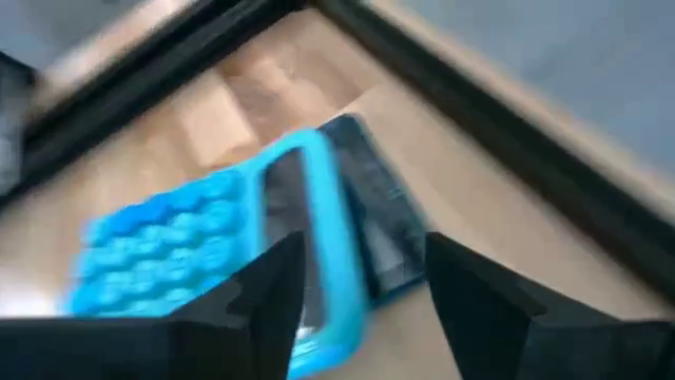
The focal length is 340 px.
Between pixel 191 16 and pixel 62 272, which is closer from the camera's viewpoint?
pixel 62 272

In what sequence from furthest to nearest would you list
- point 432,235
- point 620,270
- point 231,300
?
1. point 620,270
2. point 432,235
3. point 231,300

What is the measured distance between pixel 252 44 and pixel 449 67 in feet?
0.549

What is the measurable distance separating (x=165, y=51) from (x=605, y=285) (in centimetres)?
34.4

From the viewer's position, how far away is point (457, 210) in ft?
0.557

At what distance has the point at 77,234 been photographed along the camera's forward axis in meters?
0.247

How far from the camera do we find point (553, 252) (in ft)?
0.487

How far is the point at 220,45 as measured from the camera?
283mm

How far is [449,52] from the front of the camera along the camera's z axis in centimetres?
20.9

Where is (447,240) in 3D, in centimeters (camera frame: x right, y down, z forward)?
(3.2, 1.5, 9.9)

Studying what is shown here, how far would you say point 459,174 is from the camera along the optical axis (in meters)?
0.178

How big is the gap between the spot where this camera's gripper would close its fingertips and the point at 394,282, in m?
0.054

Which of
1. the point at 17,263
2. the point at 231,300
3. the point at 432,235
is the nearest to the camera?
the point at 231,300

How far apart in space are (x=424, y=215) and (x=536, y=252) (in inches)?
2.02

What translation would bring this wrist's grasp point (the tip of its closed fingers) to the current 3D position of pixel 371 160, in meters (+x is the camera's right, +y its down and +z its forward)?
(0.009, -0.034, 0.079)

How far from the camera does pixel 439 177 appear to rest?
0.180 meters

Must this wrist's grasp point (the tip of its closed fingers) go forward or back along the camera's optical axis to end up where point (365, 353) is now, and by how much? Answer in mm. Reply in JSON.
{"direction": "forward", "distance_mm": 44}

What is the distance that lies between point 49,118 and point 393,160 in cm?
30.4

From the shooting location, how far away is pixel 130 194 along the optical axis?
24.9 centimetres

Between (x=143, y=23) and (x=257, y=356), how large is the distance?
15.39 inches

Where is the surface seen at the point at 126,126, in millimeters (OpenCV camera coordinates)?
(-175, -52, 286)

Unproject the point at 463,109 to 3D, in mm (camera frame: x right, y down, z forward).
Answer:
(70, -43, 186)

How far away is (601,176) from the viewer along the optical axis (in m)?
0.147

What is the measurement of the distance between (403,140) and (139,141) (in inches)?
8.26

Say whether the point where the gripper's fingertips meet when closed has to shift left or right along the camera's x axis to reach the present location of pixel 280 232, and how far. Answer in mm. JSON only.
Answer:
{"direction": "left", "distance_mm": 34}

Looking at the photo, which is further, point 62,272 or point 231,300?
point 62,272

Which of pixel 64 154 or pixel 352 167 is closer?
pixel 352 167
